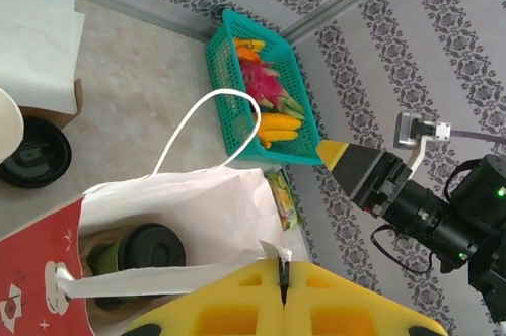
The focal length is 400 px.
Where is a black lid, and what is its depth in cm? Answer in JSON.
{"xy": [41, 159], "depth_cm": 51.1}
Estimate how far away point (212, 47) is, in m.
0.900
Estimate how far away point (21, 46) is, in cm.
52.3
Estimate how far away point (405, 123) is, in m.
0.457
